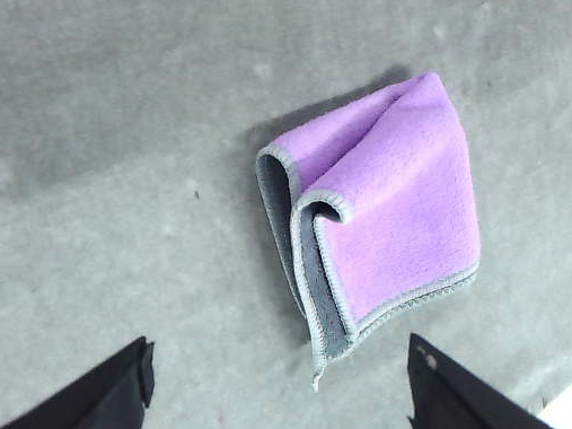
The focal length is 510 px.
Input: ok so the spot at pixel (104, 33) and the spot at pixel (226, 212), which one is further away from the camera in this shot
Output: the spot at pixel (226, 212)
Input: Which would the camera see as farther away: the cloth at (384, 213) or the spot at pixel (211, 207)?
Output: the cloth at (384, 213)
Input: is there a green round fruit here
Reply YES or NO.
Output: NO
